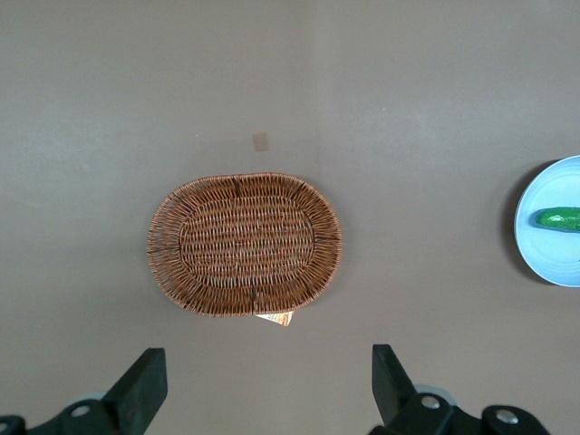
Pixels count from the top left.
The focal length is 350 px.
### How far away from the viewer does the spot at (293, 369) sit?
0.615 metres.

### How much distance separates the camera from the spot at (193, 310)?
0.546 metres.

### how far the spot at (293, 369) from the spot at (352, 297)
0.165 metres.

